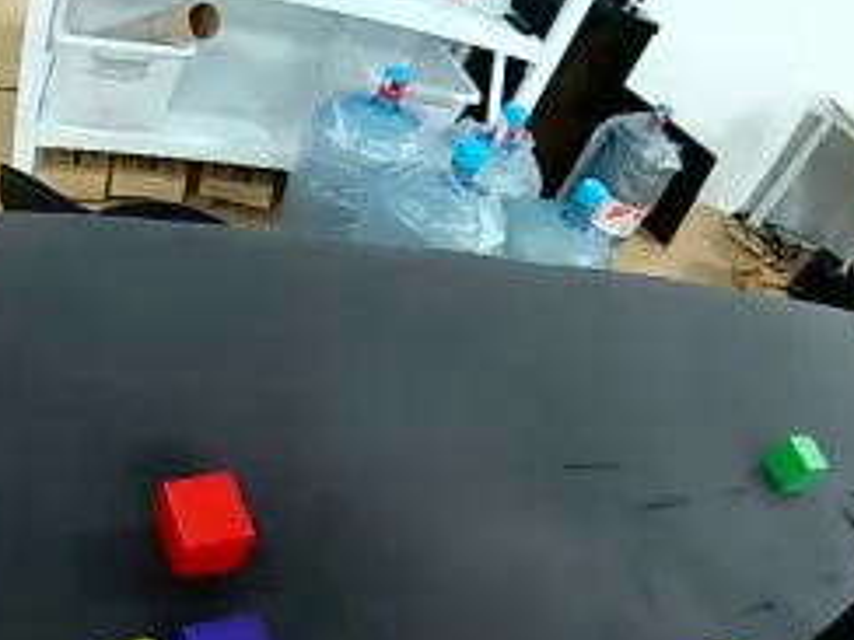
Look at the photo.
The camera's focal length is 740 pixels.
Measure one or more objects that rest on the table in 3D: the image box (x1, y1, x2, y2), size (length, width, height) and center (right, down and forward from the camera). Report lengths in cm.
- red cube: [158, 472, 256, 581], [3.3, 3.2, 2.9], [-9.1, 8.5, 27.7] cm

